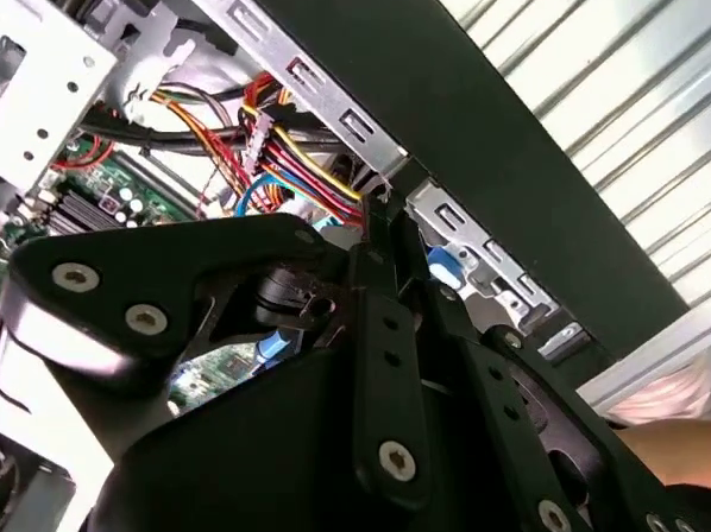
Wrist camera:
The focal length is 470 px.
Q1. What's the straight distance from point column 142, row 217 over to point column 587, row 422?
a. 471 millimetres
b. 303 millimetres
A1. b

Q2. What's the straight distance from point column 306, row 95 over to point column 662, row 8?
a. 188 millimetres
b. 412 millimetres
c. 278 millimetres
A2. c

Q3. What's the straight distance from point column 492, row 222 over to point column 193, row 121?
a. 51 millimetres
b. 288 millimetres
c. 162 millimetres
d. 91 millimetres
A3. c

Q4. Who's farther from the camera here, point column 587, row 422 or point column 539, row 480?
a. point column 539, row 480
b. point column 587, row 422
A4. b

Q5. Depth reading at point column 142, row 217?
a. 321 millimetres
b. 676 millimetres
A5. a

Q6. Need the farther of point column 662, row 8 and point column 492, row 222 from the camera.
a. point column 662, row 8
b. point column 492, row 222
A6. a

